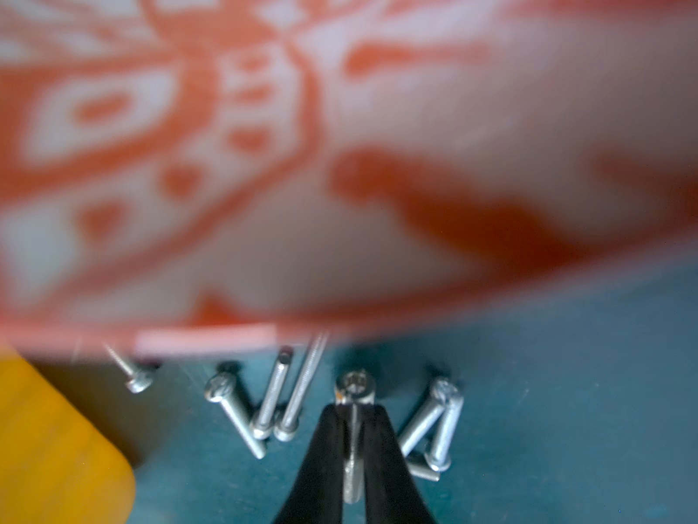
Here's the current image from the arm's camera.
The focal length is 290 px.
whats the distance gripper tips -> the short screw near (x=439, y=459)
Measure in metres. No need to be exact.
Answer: 0.04
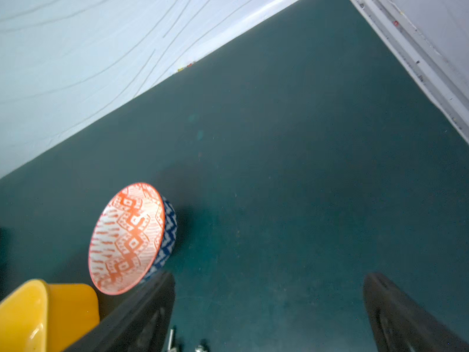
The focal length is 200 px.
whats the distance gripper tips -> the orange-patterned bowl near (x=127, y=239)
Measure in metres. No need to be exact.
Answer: 0.27
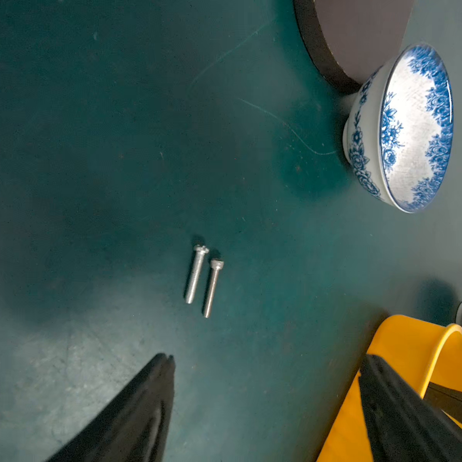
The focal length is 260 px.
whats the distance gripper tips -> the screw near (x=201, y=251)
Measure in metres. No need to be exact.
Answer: 0.08
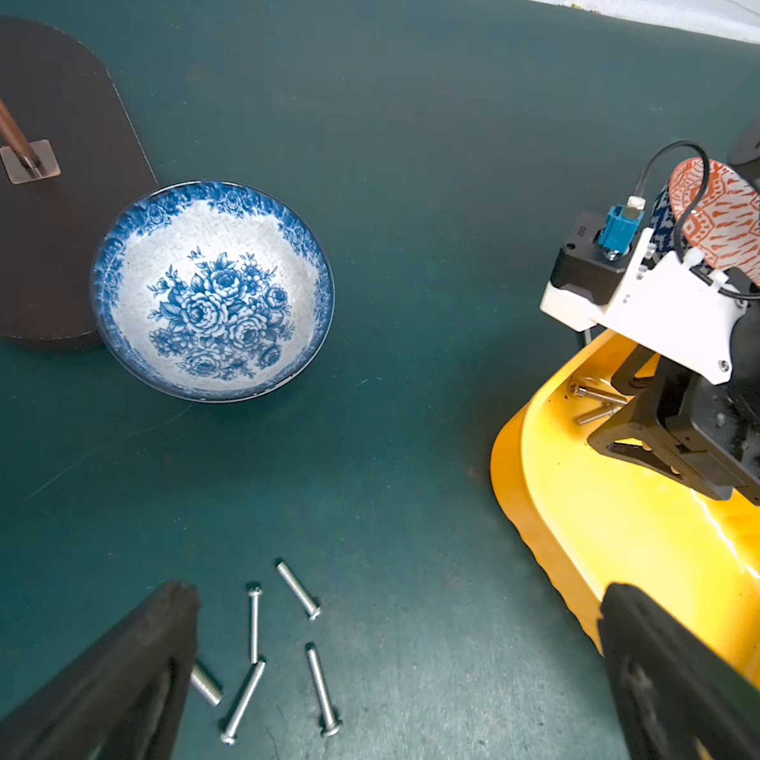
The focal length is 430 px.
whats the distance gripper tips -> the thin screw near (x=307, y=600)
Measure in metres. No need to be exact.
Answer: 0.16
